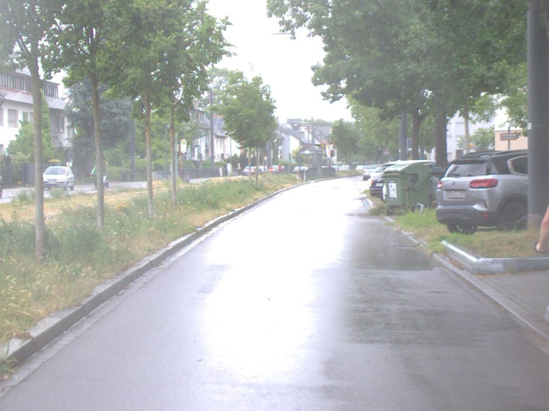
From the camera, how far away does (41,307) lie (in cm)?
1426

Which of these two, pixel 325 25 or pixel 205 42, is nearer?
pixel 205 42

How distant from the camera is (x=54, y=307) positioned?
14.7 meters

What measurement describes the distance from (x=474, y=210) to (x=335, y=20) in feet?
50.7

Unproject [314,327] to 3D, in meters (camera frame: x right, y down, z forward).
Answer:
(0.37, 1.12, 14.78)

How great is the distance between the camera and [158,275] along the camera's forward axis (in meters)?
20.3

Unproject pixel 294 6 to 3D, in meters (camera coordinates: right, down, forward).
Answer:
(0.58, -5.90, 47.48)

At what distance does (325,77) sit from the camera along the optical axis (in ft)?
241

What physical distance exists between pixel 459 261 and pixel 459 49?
51.3ft

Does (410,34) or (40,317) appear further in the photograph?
(410,34)

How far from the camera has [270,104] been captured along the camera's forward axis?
2927 inches

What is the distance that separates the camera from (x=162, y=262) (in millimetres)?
22106

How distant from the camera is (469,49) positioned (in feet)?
129

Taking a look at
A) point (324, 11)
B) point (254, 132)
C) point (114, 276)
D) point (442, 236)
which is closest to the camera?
point (114, 276)

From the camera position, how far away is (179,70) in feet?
109

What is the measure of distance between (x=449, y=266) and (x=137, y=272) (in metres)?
5.59

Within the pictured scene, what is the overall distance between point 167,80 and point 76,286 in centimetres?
1736

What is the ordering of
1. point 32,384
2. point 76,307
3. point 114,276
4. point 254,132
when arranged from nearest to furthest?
1. point 32,384
2. point 76,307
3. point 114,276
4. point 254,132

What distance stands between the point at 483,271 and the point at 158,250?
474 cm

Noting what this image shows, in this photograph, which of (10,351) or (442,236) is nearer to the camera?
(10,351)

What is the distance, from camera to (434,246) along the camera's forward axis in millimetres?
28604

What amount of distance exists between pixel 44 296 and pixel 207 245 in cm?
1240

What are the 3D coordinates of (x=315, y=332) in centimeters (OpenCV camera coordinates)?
(37, 113, 1424)
